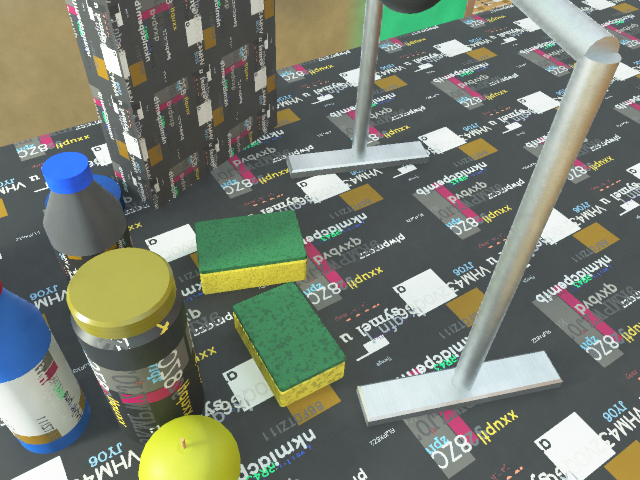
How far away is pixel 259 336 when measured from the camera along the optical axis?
43.6 cm

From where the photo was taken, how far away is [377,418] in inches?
16.23

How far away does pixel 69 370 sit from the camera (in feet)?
1.250

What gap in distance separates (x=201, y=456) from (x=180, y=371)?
53mm

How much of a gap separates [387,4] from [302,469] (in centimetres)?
34.7

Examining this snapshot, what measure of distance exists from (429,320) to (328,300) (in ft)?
0.296

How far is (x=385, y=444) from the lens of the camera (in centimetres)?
41.0

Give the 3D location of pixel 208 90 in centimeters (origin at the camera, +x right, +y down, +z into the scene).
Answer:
(-11.1, -14.8, 55.6)

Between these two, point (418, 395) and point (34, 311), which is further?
point (418, 395)

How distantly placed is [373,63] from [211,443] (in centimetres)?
37.6

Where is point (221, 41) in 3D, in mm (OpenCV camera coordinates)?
(-95, -191, 540)

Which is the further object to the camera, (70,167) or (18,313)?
(70,167)

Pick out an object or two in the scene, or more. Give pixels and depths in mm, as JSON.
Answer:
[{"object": "sponge", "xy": [288, 343], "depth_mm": 432}]

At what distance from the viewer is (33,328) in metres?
0.330

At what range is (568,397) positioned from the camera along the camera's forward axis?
442 mm

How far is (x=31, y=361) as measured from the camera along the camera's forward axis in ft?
1.088

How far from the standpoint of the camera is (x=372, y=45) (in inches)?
20.84

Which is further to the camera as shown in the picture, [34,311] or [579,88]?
[34,311]
